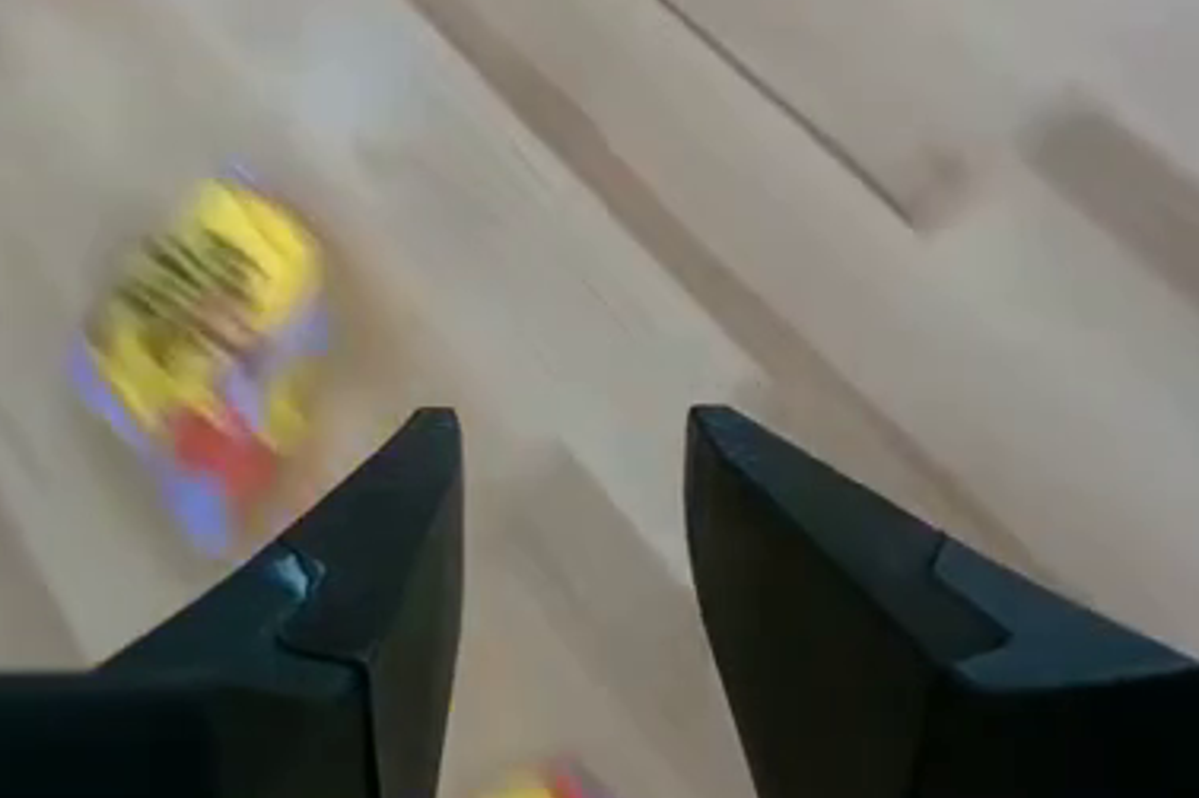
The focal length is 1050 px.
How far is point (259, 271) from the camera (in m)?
0.26
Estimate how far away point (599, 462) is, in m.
0.23
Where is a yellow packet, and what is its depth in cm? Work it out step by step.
Location: (205, 360)
Opposite edges: (145, 463), (294, 211)
Size in pixels = sqrt((294 - 145)^2 + (463 - 211)^2) = 293 px
Physical size ≈ 7.4 cm
Depth = focal length * physical size / size in pixels = 1050 * 7.4 / 293 = 26.5 cm
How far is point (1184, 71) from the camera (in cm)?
20.7
